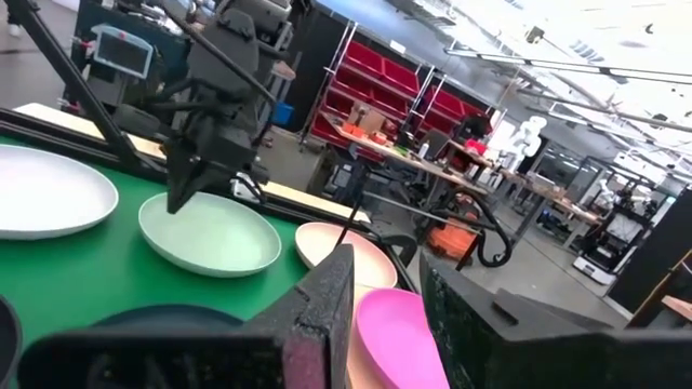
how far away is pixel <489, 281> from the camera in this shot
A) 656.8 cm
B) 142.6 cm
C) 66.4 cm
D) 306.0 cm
D) 306.0 cm
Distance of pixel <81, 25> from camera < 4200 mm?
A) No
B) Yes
B) Yes
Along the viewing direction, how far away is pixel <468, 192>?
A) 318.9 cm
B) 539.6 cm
A) 318.9 cm
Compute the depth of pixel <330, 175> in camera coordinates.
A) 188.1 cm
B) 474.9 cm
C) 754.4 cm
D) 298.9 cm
D) 298.9 cm
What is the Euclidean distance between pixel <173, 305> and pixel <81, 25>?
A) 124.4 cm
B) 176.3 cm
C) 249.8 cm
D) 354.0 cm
C) 249.8 cm
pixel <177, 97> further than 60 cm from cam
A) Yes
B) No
B) No
